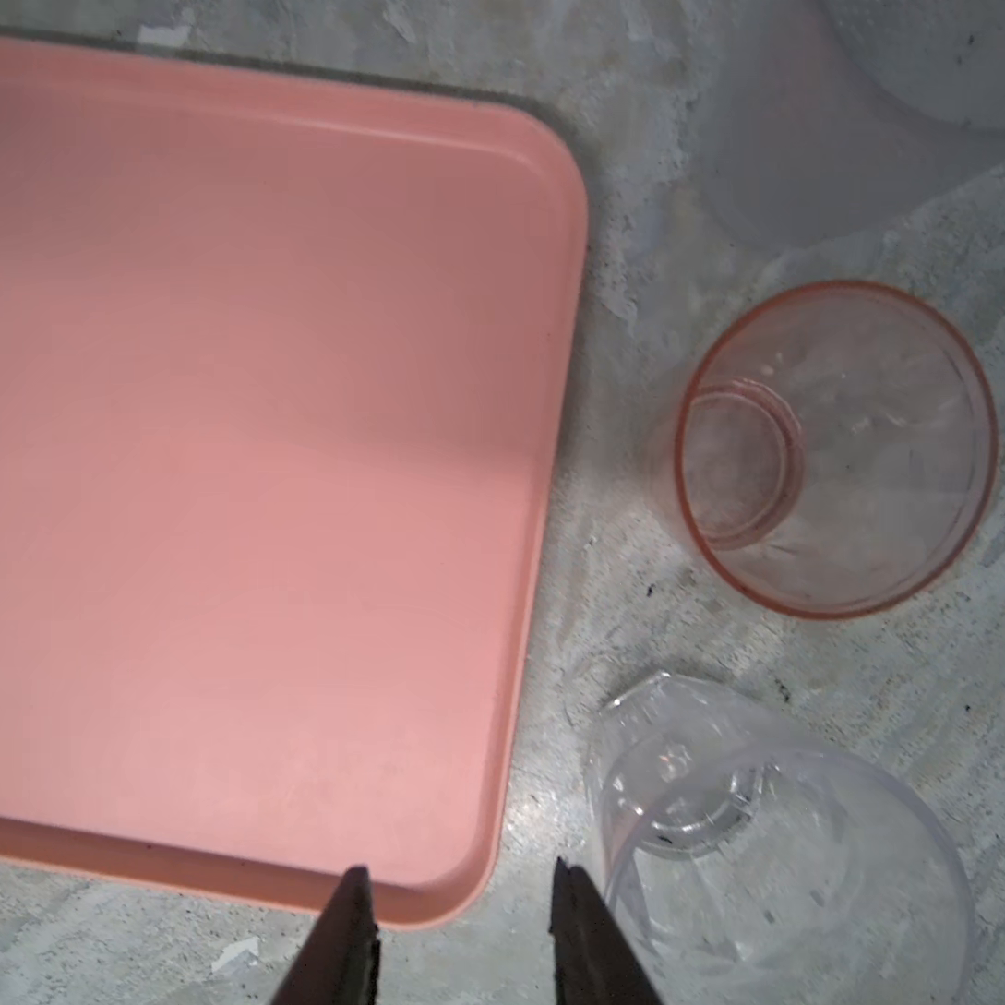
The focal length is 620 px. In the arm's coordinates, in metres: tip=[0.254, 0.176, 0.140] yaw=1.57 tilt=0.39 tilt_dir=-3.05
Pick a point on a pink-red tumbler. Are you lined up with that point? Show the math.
Pink-red tumbler: pixel (834, 451)
Spot straight below the gripper: (464, 665)
Offset right in the image ≈ 0.132 m
Offset up in the image ≈ 0.075 m
Image right, in the arm's axes = (cos(yaw), sin(yaw)) = (cos(1.57), sin(1.57)) = (0.001, 1.000)
Image up, in the arm's axes = (-sin(yaw), cos(yaw)) = (-1.000, 0.001)
Move = offset right * image right + offset up * image up = 0.132 * (0.001, 1.000) + 0.075 * (-1.000, 0.001) = (-0.075, 0.132) m
Goal = tip + move = (0.254, 0.176) + (-0.075, 0.132) = (0.179, 0.308) m
Distance to move = sqrt((-0.075)^2 + 0.132^2) = 0.152 m
Lined up (within 0.02 m)? 0.152 >= 0.02, so no
